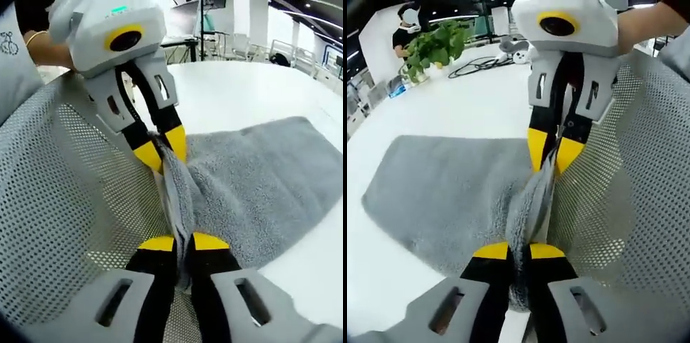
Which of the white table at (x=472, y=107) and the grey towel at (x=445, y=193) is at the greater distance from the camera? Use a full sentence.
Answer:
Of the white table at (x=472, y=107) and the grey towel at (x=445, y=193), the one sitting further away is the white table.
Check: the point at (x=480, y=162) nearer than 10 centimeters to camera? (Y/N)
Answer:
N
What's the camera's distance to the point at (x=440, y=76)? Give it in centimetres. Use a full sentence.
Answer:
From the lens, the point at (x=440, y=76) is about 58.9 centimeters away.
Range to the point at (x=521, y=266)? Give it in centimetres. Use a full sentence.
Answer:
By my estimate, the point at (x=521, y=266) is 8.7 centimeters from the camera.
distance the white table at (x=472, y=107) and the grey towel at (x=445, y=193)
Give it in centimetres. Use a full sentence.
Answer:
The straight-line distance between the white table at (x=472, y=107) and the grey towel at (x=445, y=193) is 21.9 centimeters.
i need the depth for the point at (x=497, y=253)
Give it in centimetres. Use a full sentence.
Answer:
The estimated depth of the point at (x=497, y=253) from the camera is 8.8 centimeters.
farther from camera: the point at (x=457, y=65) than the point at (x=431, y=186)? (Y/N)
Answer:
Y
